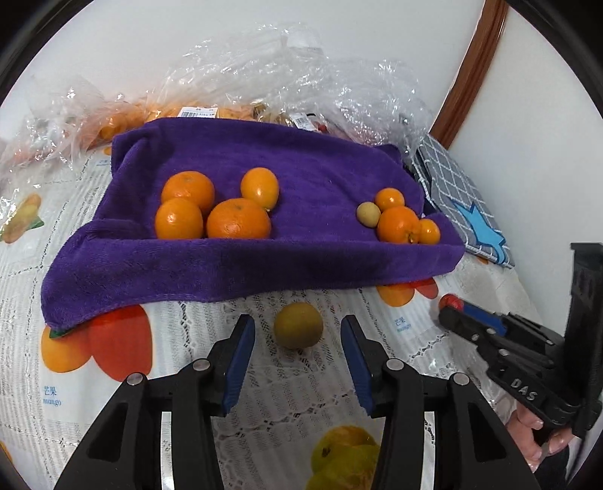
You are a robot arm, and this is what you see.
From where this photo was taken, how far away is the yellow fruit? Tell me briefly.
Its depth is about 116 mm.
width of the yellow fruit? Tell me briefly.
28 mm wide.
